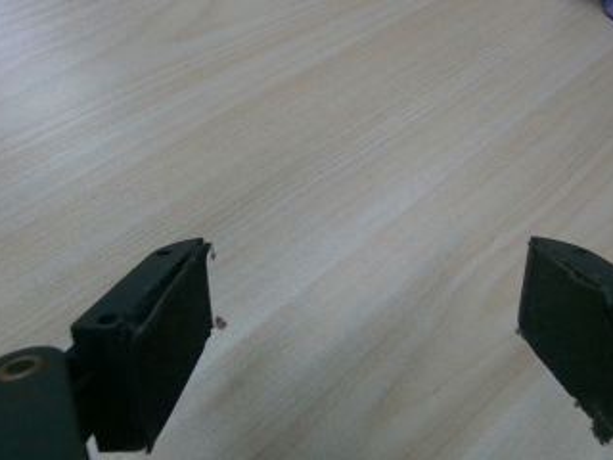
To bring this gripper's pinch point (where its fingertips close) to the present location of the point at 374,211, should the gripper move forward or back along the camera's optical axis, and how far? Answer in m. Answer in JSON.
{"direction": "forward", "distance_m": 0.037}

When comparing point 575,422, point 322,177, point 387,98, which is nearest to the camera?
point 575,422

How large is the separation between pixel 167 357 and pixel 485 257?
110 mm

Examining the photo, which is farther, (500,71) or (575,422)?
(500,71)

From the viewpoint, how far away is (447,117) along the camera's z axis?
0.173 metres

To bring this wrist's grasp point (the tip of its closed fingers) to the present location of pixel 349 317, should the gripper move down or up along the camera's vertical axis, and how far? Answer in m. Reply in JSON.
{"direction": "down", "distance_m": 0.020}

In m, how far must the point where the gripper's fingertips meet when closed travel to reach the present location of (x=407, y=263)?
0.032

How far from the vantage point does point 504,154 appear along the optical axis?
164mm

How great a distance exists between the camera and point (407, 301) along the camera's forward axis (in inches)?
5.23

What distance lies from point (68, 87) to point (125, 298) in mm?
148

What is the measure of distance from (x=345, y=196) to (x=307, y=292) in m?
0.040

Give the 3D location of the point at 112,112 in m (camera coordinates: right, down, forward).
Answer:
(-0.078, -0.048, 0.173)

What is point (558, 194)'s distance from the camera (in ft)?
0.506

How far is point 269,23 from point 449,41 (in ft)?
0.290

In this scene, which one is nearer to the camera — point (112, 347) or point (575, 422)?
point (112, 347)

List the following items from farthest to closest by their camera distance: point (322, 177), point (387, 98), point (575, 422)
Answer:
point (387, 98), point (322, 177), point (575, 422)

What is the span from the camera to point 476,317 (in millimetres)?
130

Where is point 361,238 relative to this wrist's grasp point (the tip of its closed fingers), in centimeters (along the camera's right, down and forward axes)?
(0.2, -0.5, 3.2)

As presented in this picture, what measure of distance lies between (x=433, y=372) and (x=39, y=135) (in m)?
0.168

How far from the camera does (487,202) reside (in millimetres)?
152

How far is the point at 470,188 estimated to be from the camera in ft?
0.509

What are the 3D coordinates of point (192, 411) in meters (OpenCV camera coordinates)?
(-0.031, 0.050, 0.117)

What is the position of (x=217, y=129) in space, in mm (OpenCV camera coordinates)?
(-35, -40, 169)

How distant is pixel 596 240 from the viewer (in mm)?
144

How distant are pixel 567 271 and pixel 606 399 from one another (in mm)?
23

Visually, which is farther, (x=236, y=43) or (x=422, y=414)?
(x=236, y=43)

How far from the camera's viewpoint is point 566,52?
0.196 metres
